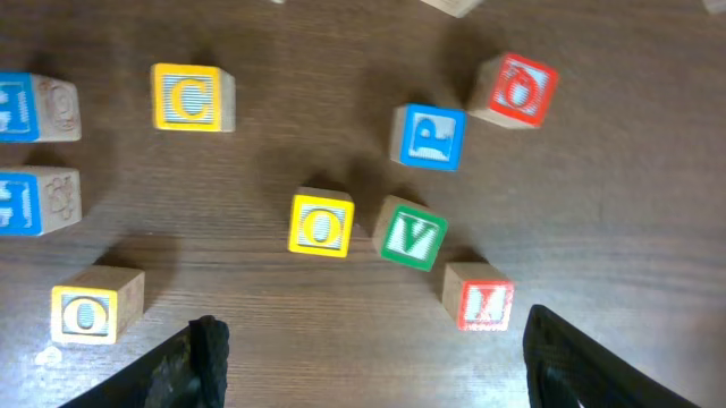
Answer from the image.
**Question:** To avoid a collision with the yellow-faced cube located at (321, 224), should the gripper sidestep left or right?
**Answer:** right

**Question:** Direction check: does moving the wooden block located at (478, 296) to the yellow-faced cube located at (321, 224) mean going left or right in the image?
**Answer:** left

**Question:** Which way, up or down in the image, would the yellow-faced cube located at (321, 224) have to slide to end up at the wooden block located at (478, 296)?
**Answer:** down

